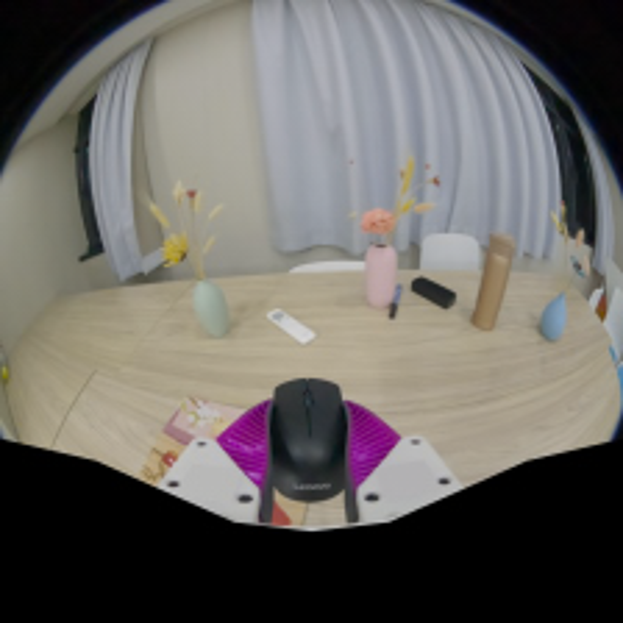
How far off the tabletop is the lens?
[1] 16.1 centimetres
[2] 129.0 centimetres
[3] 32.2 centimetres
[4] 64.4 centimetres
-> 3
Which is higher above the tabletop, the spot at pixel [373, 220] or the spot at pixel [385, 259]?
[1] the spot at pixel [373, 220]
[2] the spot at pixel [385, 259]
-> 1
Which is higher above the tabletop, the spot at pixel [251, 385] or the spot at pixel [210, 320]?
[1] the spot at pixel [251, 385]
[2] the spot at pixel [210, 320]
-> 2
